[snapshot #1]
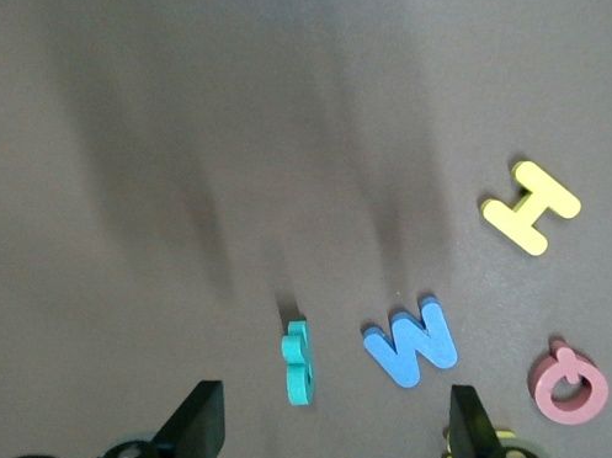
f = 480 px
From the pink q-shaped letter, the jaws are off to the left as seen in the photo.
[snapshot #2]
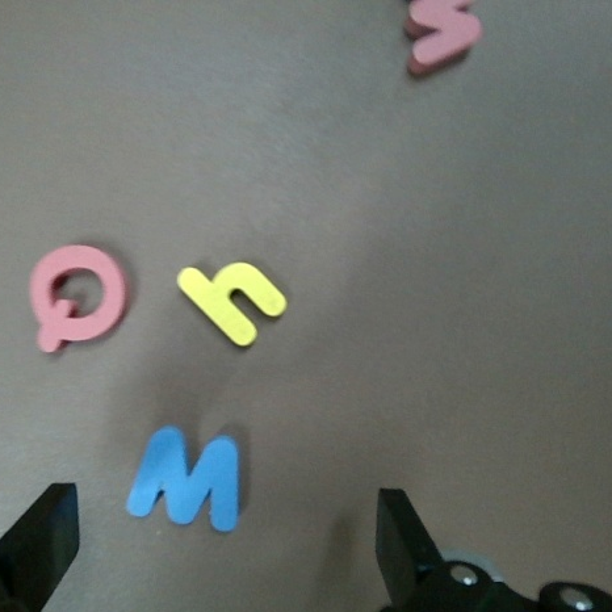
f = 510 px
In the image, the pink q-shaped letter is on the left.
